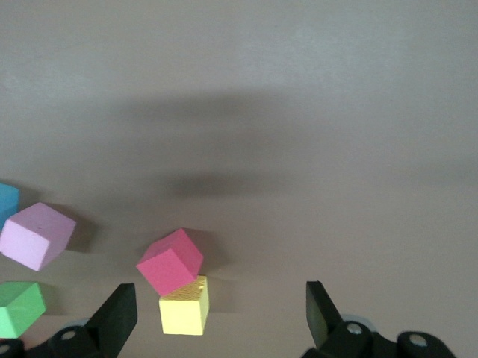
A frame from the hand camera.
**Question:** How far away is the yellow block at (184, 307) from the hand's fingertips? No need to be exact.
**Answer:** 28 centimeters

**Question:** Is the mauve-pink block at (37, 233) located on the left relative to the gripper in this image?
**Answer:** yep

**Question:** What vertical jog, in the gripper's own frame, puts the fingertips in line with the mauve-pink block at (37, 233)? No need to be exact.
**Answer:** 4 centimeters down

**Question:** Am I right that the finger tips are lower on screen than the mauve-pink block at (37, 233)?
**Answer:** yep

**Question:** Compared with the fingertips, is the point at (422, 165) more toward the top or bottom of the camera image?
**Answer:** top

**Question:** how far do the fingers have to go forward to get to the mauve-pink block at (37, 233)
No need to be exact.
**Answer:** 23 centimeters

